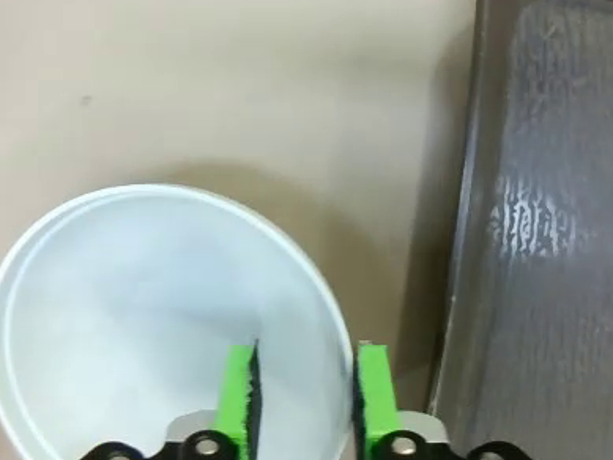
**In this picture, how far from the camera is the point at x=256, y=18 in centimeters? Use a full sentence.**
The distance between the lens and the point at x=256, y=18 is 18.3 centimetres.

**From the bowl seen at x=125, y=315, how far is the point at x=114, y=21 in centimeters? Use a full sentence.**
The Euclidean distance from the bowl seen at x=125, y=315 to the point at x=114, y=21 measures 10.3 centimetres.

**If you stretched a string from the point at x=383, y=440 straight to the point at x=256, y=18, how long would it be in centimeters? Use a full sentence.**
The distance from the point at x=383, y=440 to the point at x=256, y=18 is 14.0 centimetres.

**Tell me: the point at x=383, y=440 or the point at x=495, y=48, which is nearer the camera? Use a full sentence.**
In the comparison between the point at x=383, y=440 and the point at x=495, y=48, the closer to the camera is the point at x=383, y=440.

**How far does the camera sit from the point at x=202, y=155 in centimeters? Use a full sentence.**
The depth of the point at x=202, y=155 is 19.1 centimetres.

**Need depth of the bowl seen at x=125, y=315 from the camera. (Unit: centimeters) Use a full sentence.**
The bowl seen at x=125, y=315 has a depth from the camera of 18.0 centimetres.

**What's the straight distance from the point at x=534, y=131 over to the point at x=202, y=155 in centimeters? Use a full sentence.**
Between the point at x=534, y=131 and the point at x=202, y=155, the distance is 11.3 centimetres.

